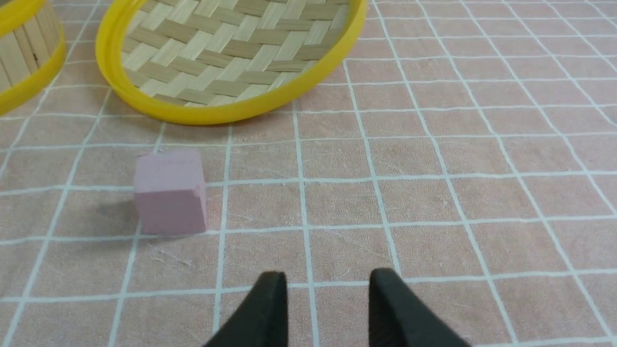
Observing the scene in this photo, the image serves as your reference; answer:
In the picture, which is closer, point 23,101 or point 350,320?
point 350,320

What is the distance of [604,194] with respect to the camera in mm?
309

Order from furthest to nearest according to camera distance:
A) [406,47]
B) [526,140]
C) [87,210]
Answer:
[406,47], [526,140], [87,210]

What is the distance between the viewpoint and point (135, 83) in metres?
0.387

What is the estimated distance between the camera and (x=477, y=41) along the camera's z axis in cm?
46.4

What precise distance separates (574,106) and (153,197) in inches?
12.70

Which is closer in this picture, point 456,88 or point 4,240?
point 4,240

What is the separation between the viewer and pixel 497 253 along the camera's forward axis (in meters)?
0.272

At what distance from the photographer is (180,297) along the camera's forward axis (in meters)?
0.248

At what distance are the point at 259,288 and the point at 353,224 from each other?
7.32 inches

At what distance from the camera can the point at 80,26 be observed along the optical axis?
0.474m

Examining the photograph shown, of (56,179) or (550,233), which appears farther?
(56,179)

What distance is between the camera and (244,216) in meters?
0.291

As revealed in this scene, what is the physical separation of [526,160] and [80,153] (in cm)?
30.1

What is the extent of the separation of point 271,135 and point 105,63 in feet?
0.506

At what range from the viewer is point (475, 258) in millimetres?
269

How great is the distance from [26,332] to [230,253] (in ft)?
0.338

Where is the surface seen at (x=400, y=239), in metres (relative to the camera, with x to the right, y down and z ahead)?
(0.053, 0.038, 0.278)

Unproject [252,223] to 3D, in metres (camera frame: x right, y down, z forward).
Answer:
(-0.033, 0.030, 0.287)

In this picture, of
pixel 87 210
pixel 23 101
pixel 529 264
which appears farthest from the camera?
pixel 23 101

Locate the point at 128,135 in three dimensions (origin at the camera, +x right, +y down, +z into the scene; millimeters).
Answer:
(-127, -27, 347)

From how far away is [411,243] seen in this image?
0.907 feet

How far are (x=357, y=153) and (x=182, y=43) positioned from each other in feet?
0.631
